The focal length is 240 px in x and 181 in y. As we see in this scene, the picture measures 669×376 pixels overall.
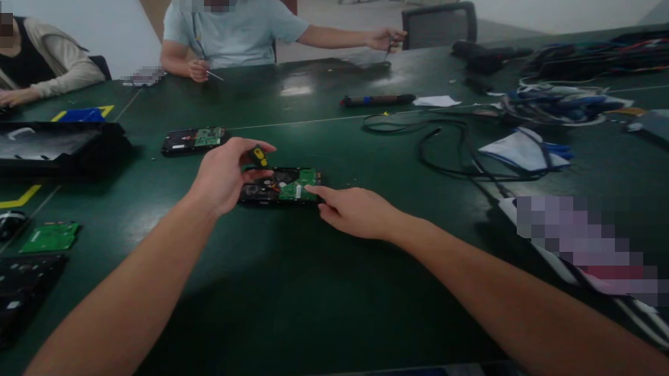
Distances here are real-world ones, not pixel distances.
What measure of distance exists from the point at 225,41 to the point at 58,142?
2.902 ft

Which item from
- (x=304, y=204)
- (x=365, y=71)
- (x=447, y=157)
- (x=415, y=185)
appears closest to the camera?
(x=304, y=204)

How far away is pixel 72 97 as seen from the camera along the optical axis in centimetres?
73.5

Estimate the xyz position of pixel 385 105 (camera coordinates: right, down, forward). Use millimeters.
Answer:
(134, -301, 695)

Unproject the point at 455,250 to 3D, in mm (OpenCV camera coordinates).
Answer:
(130, 92, 325)

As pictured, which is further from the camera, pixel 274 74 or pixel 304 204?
pixel 274 74

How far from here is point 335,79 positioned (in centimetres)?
85.8

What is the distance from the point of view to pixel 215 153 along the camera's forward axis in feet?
0.775

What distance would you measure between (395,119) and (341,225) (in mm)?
435

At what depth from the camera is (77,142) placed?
0.395m

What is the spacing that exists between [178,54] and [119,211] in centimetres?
99.8

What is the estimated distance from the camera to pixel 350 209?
339mm

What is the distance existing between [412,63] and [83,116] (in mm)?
1151

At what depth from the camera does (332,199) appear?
1.170ft

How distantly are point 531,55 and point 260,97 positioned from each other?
3.066ft

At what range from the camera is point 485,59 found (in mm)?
932

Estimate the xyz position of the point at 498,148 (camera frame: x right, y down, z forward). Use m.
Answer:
(0.311, -0.107, 0.563)

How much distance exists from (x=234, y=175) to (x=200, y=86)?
83.9 cm

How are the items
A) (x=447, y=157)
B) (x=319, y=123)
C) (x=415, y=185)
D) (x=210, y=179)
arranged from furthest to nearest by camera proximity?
(x=319, y=123)
(x=447, y=157)
(x=415, y=185)
(x=210, y=179)

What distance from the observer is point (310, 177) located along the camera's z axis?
43.7 centimetres

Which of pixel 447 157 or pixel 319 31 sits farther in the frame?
pixel 319 31

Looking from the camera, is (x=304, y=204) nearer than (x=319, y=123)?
Yes

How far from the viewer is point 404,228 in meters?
0.332
